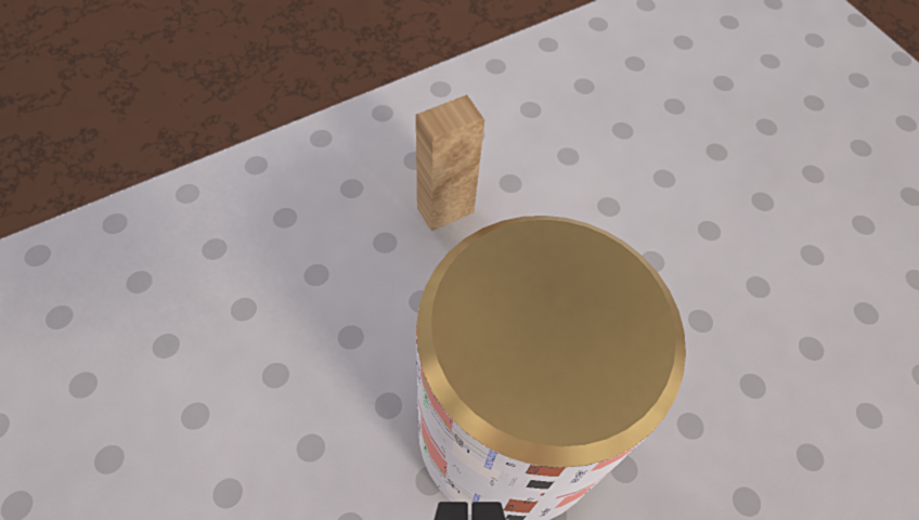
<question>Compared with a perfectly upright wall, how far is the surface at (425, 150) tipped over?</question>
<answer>About 0 deg.</answer>
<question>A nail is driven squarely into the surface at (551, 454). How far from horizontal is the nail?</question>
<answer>About 45 deg.</answer>
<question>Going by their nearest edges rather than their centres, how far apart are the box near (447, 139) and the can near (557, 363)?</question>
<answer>About 6 centimeters.</answer>
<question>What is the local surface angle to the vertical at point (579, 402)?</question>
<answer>About 90 deg.</answer>
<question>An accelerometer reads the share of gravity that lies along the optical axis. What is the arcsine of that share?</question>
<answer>About 61 deg.</answer>
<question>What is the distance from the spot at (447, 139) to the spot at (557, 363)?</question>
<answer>About 12 centimeters.</answer>
